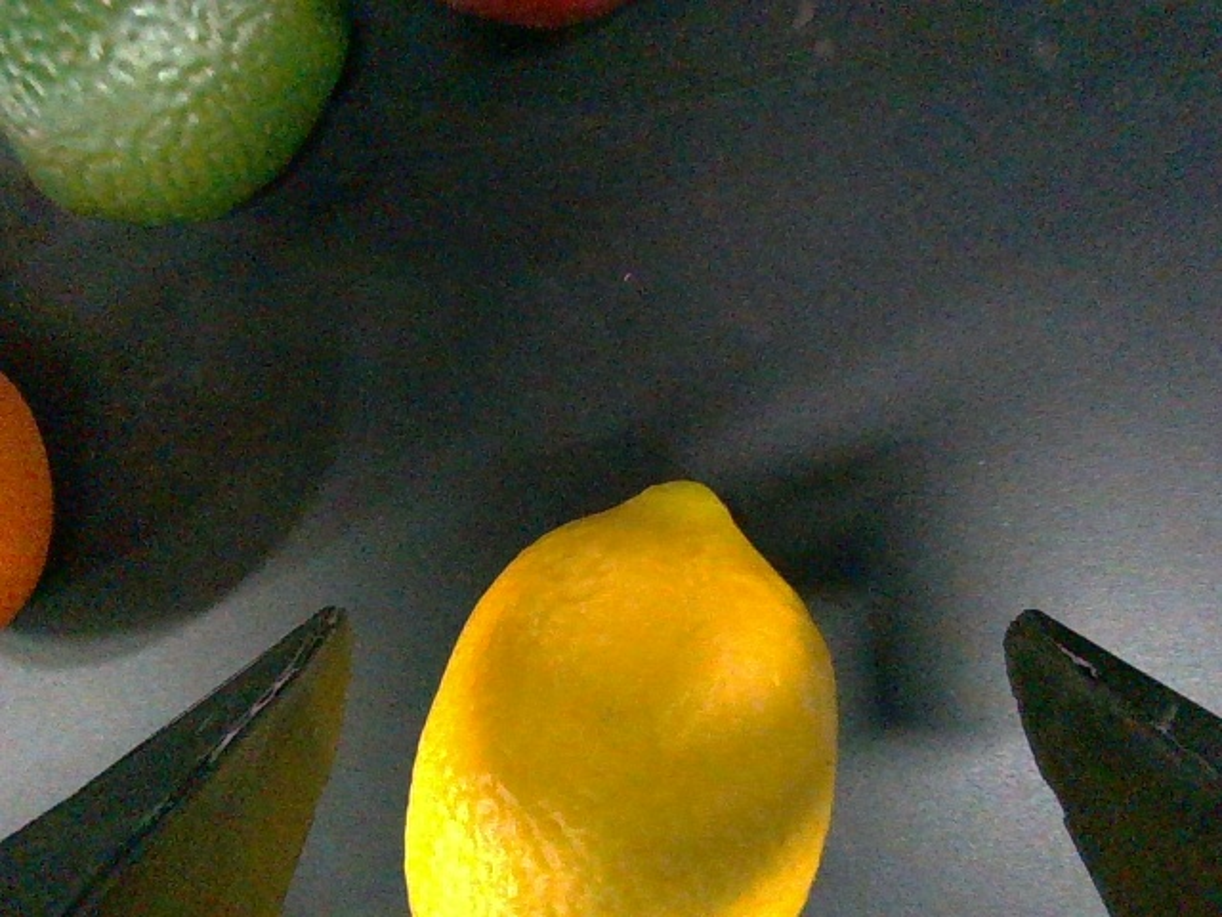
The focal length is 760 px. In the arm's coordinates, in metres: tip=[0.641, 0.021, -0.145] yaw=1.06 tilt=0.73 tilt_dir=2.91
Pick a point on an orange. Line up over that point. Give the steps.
Orange: pixel (14, 499)
Where the gripper would land: (670, 638)
Offset right in the picture ≈ -0.149 m
Offset up in the picture ≈ 0.024 m
Picture right, in the arm's axes = (cos(yaw), sin(yaw)) = (cos(1.06), sin(1.06)) = (0.489, 0.872)
Picture up, in the arm's axes = (-sin(yaw), cos(yaw)) = (-0.872, 0.489)
Move = offset right * picture right + offset up * picture up = -0.149 * (0.489, 0.872) + 0.024 * (-0.872, 0.489) = (-0.094, -0.118) m
Goal = tip + move = (0.641, 0.021) + (-0.094, -0.118) = (0.547, -0.097) m
Distance to move = sqrt((-0.094)^2 + (-0.118)^2) = 0.151 m
Already lined up (within 0.02 m)? 0.151 >= 0.02, so no
